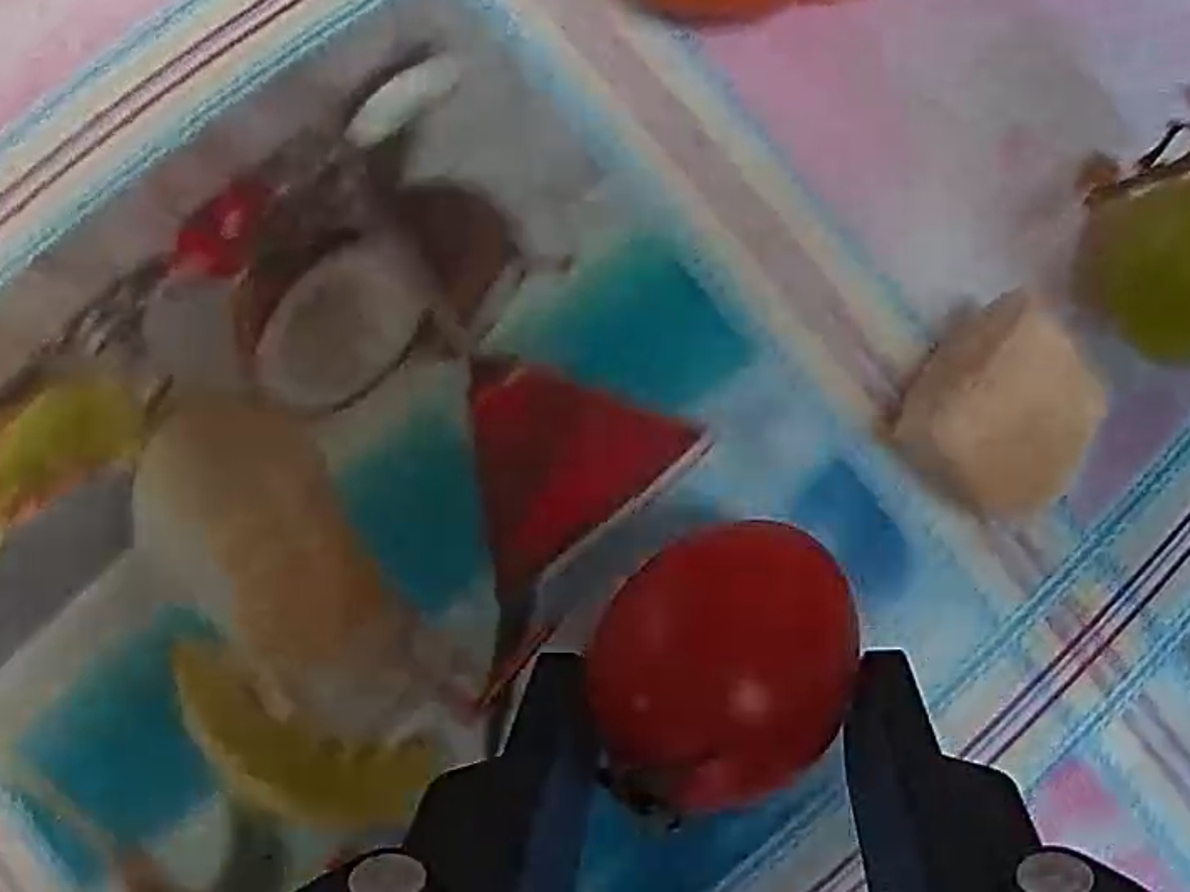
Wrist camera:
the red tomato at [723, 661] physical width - 0.031 m
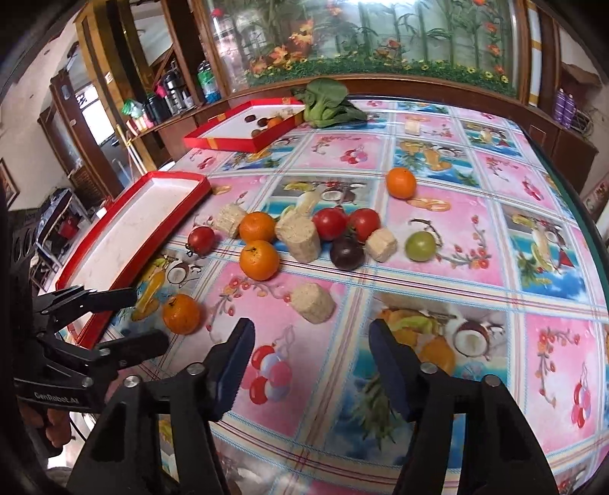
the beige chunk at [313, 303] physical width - 0.035 m
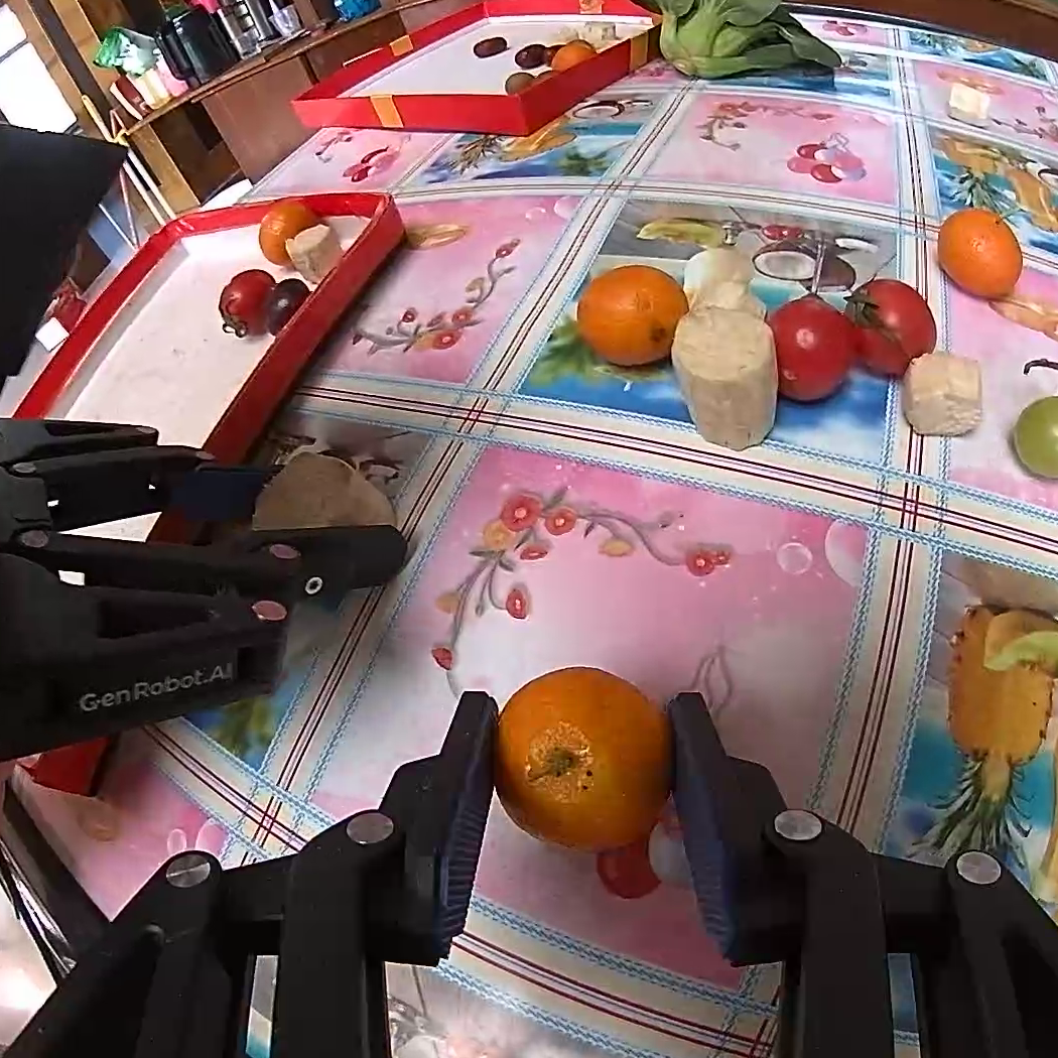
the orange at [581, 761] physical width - 0.030 m
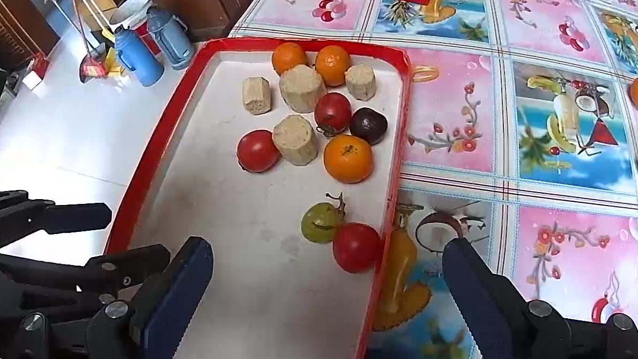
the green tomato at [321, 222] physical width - 0.023 m
